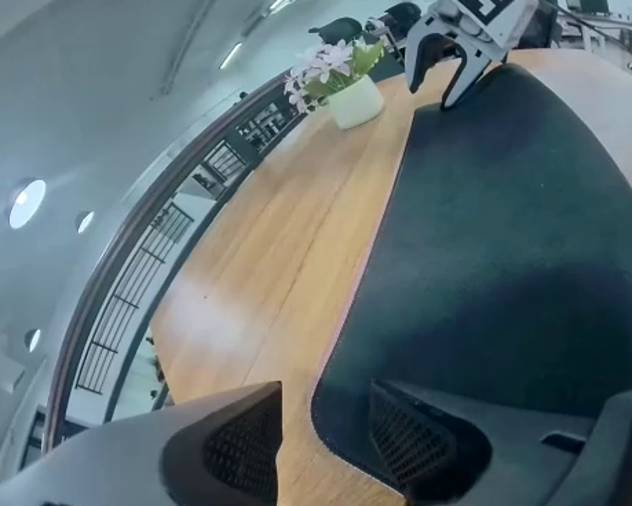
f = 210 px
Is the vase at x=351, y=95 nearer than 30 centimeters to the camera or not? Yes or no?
no

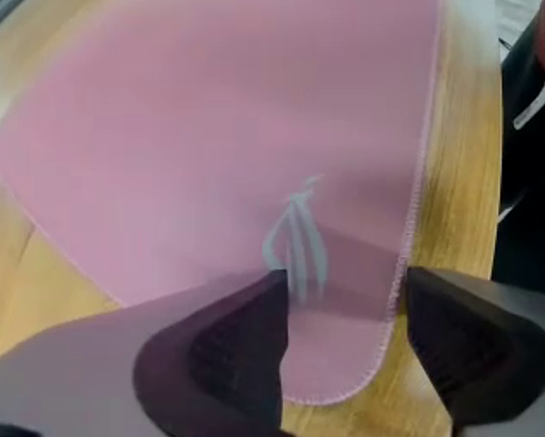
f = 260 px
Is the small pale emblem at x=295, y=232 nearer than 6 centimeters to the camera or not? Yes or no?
no

